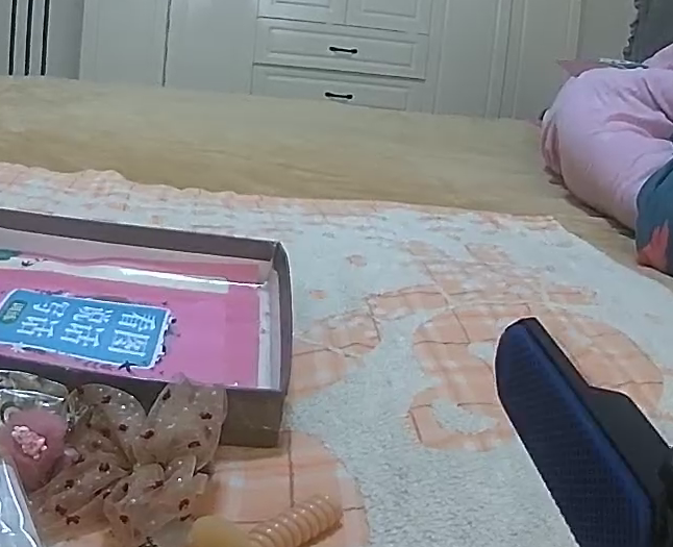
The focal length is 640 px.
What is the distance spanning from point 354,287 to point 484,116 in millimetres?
2581

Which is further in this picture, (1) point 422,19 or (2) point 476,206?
(1) point 422,19

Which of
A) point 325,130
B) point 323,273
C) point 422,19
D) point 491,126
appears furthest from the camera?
point 422,19

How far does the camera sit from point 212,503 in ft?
0.951

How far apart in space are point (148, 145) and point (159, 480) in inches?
32.65

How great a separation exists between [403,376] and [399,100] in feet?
8.463

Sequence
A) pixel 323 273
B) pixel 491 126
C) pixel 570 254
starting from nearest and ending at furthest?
pixel 323 273
pixel 570 254
pixel 491 126

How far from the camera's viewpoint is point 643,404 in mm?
412

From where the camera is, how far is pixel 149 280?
0.511 m

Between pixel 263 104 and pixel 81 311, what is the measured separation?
1.288 metres

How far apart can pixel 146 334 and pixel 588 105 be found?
2.682ft

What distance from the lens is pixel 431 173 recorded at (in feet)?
3.591

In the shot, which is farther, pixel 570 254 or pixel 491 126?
pixel 491 126

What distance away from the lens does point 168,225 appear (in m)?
0.629

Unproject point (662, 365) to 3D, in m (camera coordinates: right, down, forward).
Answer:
(0.262, 0.083, 0.465)

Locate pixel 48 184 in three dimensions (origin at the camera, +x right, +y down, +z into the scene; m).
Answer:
(-0.337, -0.097, 0.694)

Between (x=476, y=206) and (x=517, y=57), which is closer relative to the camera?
(x=476, y=206)

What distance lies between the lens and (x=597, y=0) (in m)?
2.646

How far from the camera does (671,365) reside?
1.526 feet

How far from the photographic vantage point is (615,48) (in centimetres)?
253.3

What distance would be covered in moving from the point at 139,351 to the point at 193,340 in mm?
42

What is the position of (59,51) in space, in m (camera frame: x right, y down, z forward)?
(-1.460, -1.151, 3.017)

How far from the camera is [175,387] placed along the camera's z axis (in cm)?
29.0
